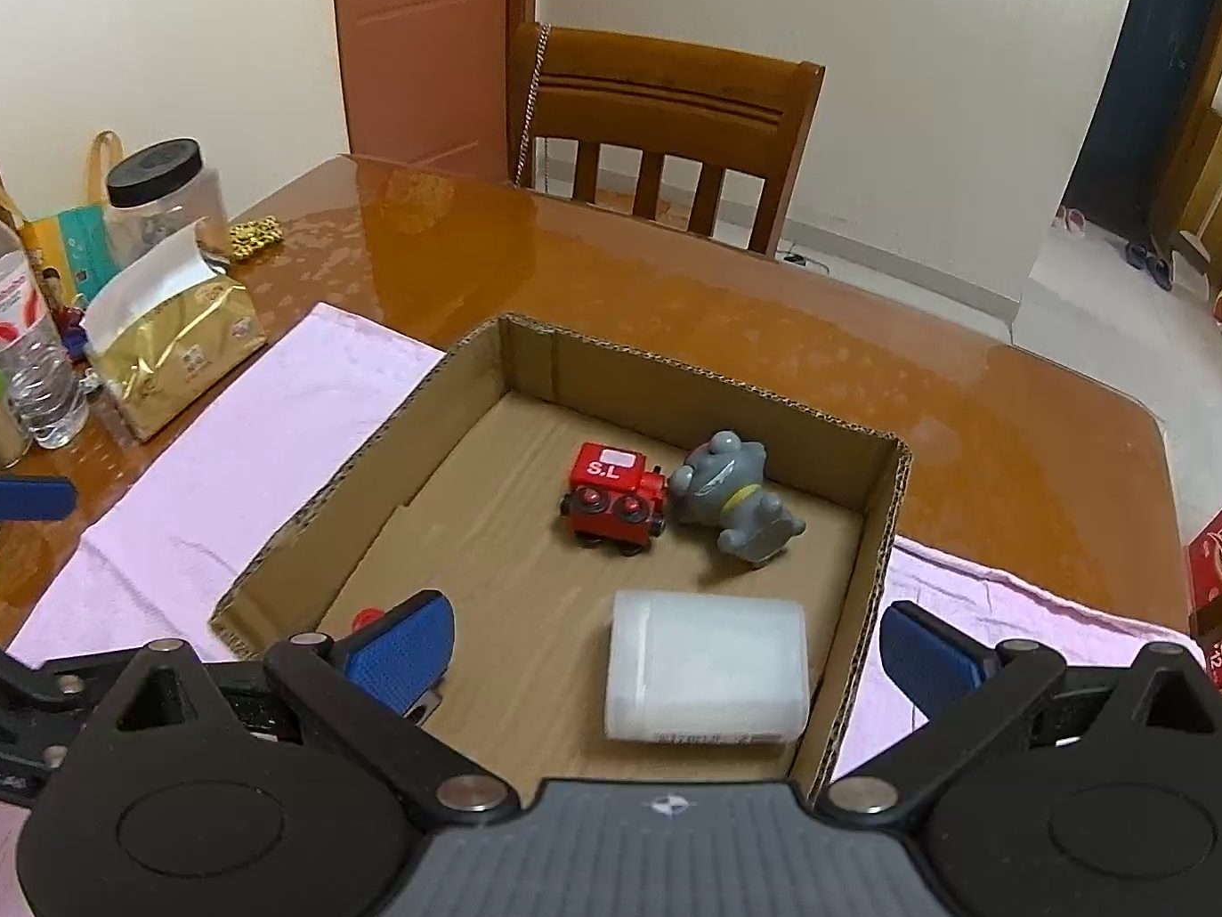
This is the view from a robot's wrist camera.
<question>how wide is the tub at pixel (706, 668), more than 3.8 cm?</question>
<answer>yes</answer>
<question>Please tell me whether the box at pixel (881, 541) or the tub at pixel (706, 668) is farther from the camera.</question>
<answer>the box</answer>
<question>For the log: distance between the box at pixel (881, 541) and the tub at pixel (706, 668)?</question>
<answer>~0.104 m</answer>
